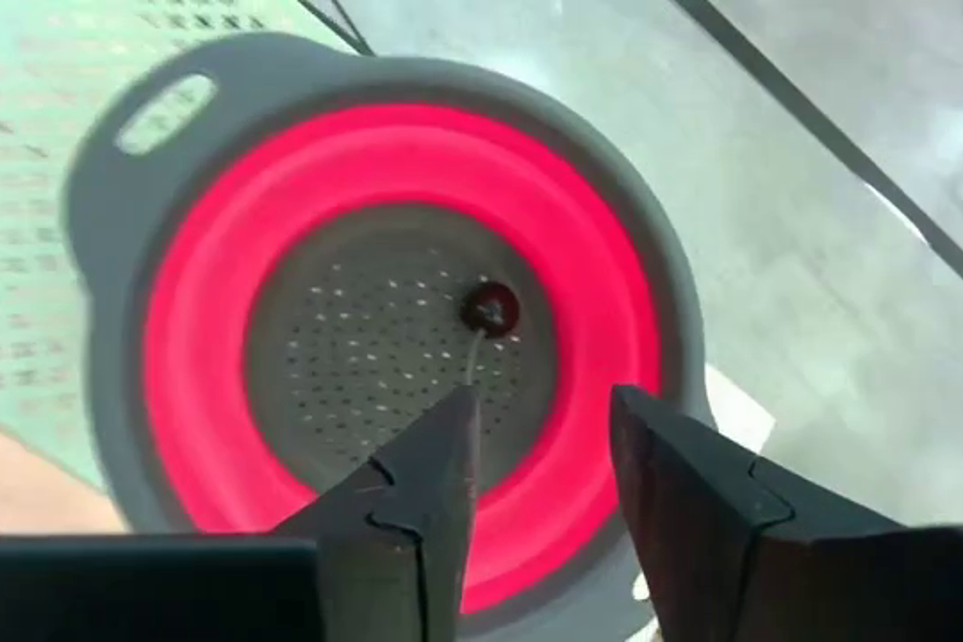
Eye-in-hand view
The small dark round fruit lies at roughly 0.267 meters from the camera.
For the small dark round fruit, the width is 0.025 meters.
